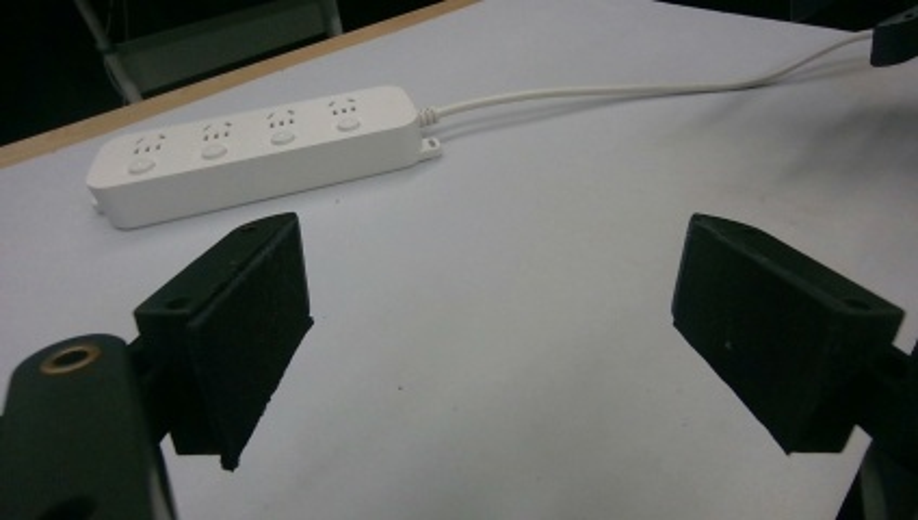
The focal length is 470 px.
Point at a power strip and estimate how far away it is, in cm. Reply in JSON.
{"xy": [254, 152], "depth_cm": 28.9}
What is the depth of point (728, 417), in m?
0.180
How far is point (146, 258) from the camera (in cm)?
27.1
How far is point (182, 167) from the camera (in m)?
0.279
